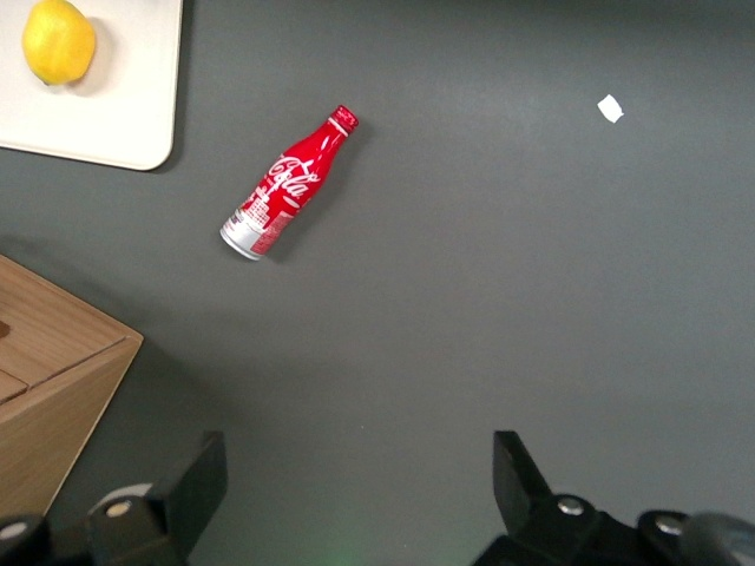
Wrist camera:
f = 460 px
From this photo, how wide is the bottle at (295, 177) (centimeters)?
5.0
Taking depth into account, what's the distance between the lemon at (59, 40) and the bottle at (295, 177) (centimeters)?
26.3
